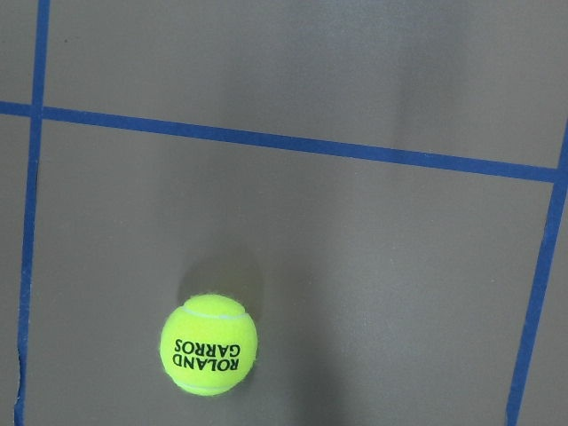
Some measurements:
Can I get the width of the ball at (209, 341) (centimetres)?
About 6.6 cm across.

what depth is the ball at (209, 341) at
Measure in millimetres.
269 mm, roughly.

